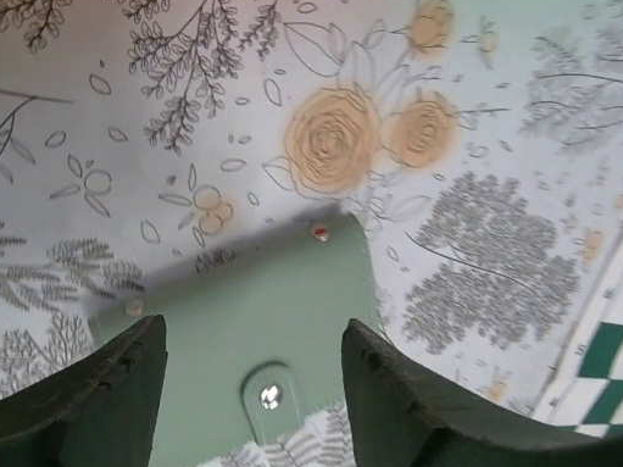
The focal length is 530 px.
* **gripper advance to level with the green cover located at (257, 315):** 2.8 cm
